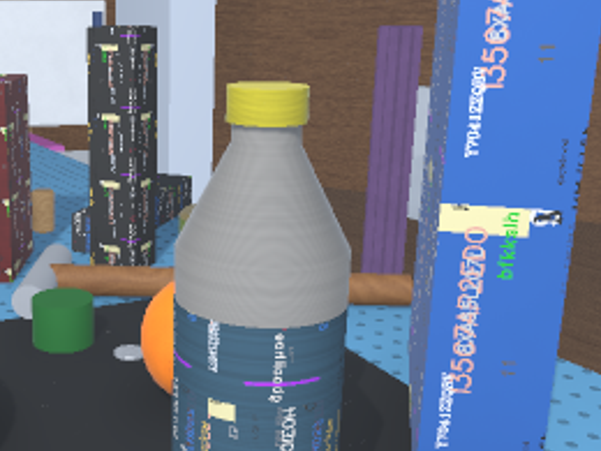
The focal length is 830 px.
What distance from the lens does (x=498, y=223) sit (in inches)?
15.00

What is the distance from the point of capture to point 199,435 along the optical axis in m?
0.31

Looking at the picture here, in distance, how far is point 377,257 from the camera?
1916 millimetres

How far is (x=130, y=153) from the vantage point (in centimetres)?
68.3

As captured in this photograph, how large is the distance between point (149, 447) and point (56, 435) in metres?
0.05

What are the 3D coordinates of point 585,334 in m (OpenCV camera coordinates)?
(0.729, 0.285, 2.373)

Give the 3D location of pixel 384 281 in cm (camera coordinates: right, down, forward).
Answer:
(6.2, 4.3, 66.3)

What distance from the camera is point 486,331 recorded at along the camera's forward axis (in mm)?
394

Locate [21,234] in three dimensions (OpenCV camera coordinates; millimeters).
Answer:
(-245, 9, 705)

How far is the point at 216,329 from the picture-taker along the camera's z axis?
0.982 ft

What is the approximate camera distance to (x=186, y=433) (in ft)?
1.05

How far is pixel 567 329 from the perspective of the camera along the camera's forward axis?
7.862 feet

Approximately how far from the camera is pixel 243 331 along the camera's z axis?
0.30 metres
